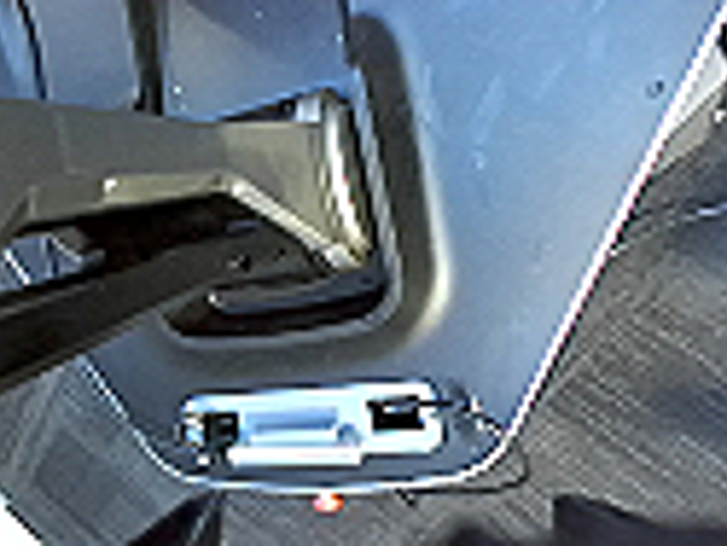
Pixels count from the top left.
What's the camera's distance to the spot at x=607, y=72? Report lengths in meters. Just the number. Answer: 0.345
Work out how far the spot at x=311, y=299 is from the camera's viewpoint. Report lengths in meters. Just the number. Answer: 0.446
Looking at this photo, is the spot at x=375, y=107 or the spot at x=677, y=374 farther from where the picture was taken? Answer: spot at x=677, y=374
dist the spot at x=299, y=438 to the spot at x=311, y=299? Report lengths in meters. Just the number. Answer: 0.118
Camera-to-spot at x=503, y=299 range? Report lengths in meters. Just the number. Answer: 0.378
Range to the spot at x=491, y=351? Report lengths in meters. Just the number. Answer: 0.384
